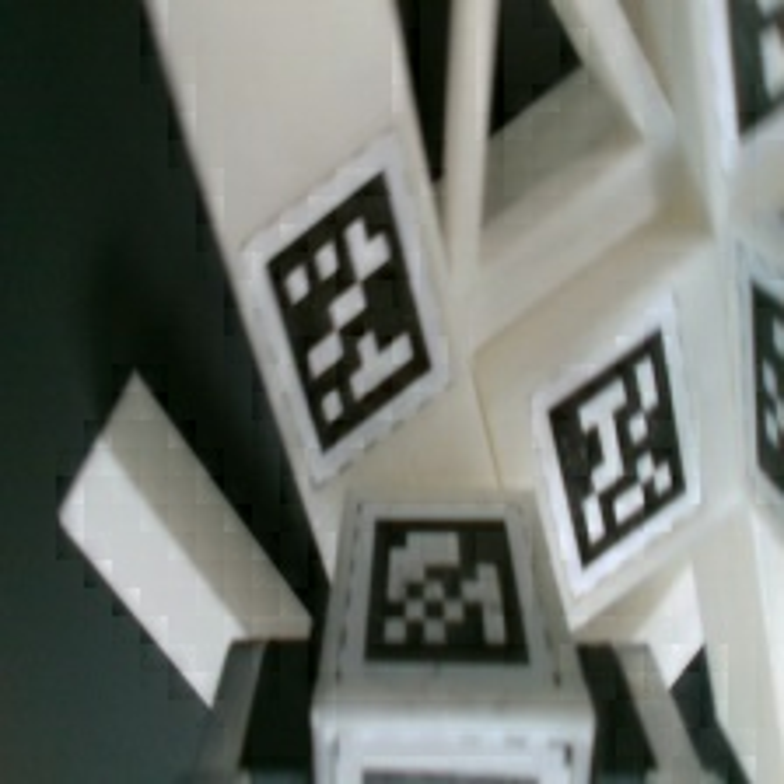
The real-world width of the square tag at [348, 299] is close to 0.025 metres.
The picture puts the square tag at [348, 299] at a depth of 0.083 metres.
